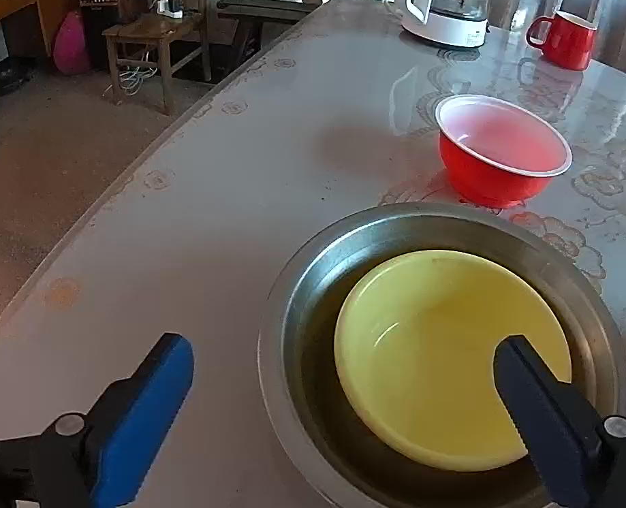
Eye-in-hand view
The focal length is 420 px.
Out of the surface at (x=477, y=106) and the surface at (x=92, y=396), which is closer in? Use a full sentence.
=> In the comparison between the surface at (x=477, y=106) and the surface at (x=92, y=396), the closer to the camera is the surface at (x=92, y=396).
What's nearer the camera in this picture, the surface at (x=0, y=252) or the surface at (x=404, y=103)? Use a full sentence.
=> Of the surface at (x=0, y=252) and the surface at (x=404, y=103), the lower depth value goes to the surface at (x=404, y=103).
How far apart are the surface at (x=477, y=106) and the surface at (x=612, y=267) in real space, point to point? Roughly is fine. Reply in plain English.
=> Straight-line distance, the surface at (x=477, y=106) to the surface at (x=612, y=267): 18 centimetres.
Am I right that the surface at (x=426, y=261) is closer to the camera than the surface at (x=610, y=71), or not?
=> Yes.
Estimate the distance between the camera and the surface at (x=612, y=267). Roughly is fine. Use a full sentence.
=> In this image, the depth of the surface at (x=612, y=267) is roughly 27 centimetres.
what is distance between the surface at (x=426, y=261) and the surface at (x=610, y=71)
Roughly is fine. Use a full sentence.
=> The surface at (x=426, y=261) and the surface at (x=610, y=71) are 72 centimetres apart.
